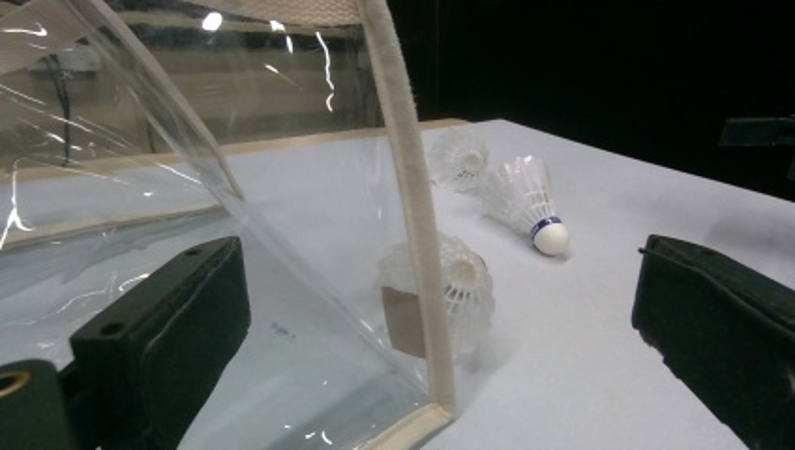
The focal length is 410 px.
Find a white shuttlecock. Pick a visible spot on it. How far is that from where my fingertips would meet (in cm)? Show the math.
Where the fingertips would meet: pixel (432, 251), depth ≈ 11.4 cm
White shuttlecock: pixel (514, 188), depth ≈ 32.8 cm
Forward = object depth - fingertip depth = 32.8 - 11.4 = 21.4 cm
Right of the fingertips ≈ 8.4 cm
Down from the fingertips ≈ -3.7 cm
Straight-line distance = sqrt(forward^2 + right^2 + down^2) = sqrt(21.4^2 + 8.4^2 + (-3.7)^2) = 23.3 cm
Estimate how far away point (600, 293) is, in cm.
27.3
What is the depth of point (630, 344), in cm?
23.1
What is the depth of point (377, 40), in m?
0.136
